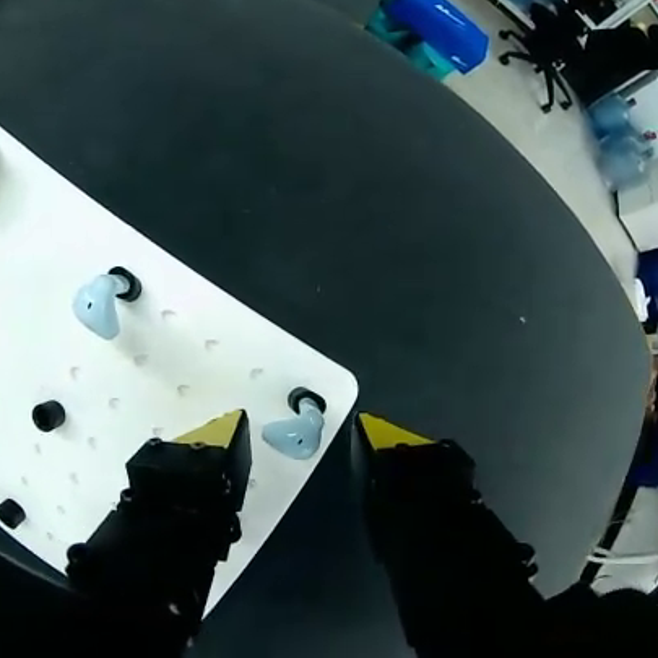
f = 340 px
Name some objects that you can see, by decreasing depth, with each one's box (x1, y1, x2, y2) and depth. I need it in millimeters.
light blue plastic piece: [262, 398, 325, 460]; 92 mm
light blue plastic piece: [71, 275, 130, 340]; 85 mm

